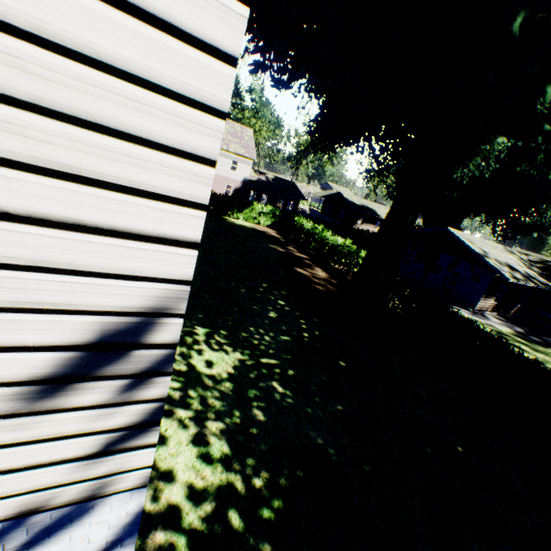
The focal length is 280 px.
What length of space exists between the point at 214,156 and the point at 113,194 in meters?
0.38

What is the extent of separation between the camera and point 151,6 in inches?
31.3

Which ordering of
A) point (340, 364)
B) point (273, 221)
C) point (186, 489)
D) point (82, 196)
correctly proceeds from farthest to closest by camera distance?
point (273, 221) → point (340, 364) → point (186, 489) → point (82, 196)

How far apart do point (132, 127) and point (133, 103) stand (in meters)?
0.07

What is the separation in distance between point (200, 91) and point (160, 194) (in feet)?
1.22

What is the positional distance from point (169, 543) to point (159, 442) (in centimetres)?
166

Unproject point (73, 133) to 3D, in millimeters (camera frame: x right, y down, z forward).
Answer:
(-617, -432, 841)

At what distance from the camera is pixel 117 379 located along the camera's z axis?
1252 millimetres

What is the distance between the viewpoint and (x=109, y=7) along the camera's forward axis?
762 mm

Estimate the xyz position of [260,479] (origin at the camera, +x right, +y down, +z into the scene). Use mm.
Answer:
(-294, 3970, 5371)

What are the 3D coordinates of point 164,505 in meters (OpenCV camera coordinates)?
(-1.83, 3.78, 4.52)

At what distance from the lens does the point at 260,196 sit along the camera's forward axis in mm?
44062

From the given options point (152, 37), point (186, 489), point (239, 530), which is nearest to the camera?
point (152, 37)

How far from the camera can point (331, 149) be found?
19.1 meters

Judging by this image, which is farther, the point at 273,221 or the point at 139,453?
the point at 273,221

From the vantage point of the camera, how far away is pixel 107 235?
3.26ft

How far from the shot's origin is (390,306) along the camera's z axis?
53.8 feet

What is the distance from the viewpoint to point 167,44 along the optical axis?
84 cm

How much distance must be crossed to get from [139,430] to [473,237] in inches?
1278

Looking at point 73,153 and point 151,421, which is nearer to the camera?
point 73,153

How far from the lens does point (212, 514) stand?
4605 millimetres

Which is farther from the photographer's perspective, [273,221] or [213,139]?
[273,221]

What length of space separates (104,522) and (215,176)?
4225 centimetres
